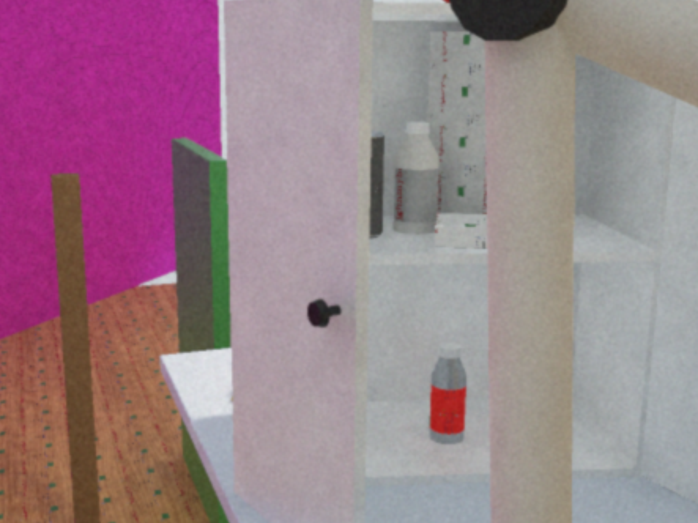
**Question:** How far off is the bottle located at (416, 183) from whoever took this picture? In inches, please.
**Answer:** 45.5

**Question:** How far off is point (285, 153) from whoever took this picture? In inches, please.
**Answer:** 35.3

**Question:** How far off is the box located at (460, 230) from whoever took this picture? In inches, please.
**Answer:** 42.8

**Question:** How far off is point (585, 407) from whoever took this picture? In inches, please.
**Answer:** 52.4

